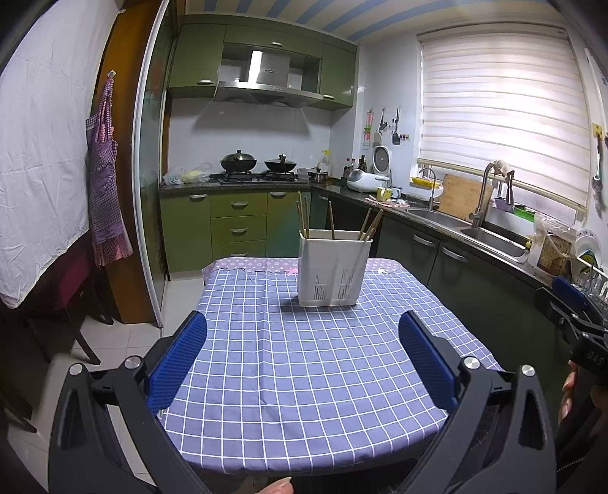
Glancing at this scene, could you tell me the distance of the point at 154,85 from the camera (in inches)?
40.52

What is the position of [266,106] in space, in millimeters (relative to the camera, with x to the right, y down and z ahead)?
(-359, -1447, 2054)

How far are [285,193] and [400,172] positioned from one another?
3.230ft

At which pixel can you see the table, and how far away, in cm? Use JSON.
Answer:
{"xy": [304, 364], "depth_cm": 34.9}

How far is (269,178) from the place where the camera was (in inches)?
81.22

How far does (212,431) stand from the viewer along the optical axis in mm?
214

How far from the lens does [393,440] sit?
0.21 metres

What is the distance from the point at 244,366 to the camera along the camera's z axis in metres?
0.33

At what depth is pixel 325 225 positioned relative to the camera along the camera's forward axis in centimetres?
187.9

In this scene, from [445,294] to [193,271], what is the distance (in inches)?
73.03

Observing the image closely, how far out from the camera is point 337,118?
229.6 cm

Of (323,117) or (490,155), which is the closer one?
(490,155)

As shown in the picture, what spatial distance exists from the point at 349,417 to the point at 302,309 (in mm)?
263

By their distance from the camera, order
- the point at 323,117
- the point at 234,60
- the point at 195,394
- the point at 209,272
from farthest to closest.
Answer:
the point at 323,117
the point at 234,60
the point at 209,272
the point at 195,394

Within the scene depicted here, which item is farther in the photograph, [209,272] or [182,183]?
[182,183]

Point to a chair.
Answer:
(68,296)

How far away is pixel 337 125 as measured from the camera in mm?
2313

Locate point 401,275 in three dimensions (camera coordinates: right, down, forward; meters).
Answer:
(0.308, 0.081, 0.676)

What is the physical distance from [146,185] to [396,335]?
1.51 meters

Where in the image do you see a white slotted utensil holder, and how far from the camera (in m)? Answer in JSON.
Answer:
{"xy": [333, 266], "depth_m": 0.468}
